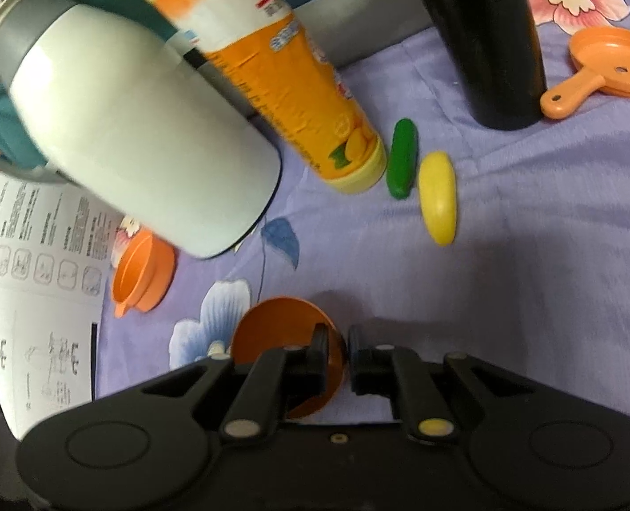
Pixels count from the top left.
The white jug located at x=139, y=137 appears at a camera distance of twenty-one centimetres.
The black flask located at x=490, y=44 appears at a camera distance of fourteen centimetres.
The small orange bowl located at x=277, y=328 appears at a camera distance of seventeen centimetres.
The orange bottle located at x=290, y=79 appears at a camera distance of sixteen centimetres.
